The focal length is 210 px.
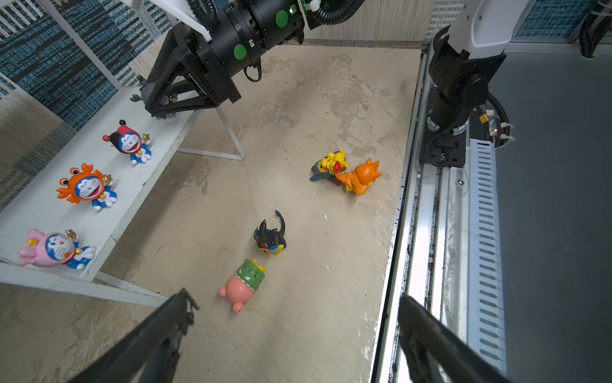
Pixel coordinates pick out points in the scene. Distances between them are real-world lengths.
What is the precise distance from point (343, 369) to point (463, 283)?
196 mm

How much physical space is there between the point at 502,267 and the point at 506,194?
0.382 feet

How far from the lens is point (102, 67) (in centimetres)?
37.4

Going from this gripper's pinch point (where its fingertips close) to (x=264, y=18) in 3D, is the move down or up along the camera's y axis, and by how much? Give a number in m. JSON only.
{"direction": "up", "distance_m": 0.218}

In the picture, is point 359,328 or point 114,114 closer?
point 359,328

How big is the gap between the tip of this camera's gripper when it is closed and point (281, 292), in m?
0.257

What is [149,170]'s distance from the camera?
273 mm

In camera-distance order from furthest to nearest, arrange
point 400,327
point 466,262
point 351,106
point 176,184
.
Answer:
1. point 351,106
2. point 176,184
3. point 466,262
4. point 400,327

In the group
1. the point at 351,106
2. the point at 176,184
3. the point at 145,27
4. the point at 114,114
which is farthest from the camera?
the point at 145,27

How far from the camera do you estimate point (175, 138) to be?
0.973ft

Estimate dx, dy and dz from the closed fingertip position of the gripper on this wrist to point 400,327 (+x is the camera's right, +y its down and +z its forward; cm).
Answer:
(4.8, 0.8, 0.0)

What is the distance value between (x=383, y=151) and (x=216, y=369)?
0.435m

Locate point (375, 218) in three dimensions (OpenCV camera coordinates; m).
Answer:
(0.139, 0.053, 0.362)

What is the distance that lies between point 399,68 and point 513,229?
0.415m

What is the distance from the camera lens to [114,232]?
23.7 centimetres

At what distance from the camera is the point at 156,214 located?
17.49 inches

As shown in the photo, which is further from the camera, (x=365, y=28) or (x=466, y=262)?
(x=365, y=28)

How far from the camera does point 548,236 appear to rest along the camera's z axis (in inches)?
11.98

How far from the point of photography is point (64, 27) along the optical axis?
0.323 metres

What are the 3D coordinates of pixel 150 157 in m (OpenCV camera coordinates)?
(-0.188, -0.033, 0.284)

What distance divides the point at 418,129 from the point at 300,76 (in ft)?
1.116

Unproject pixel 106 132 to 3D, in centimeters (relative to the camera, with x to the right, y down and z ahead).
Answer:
(-29.3, -7.6, 33.6)

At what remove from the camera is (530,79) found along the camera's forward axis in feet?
1.481

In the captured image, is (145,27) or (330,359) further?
(145,27)

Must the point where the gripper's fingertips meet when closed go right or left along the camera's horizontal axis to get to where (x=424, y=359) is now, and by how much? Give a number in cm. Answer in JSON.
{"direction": "right", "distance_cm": 4.9}

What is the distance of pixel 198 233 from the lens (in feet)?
1.333

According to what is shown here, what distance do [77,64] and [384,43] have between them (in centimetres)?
80.5
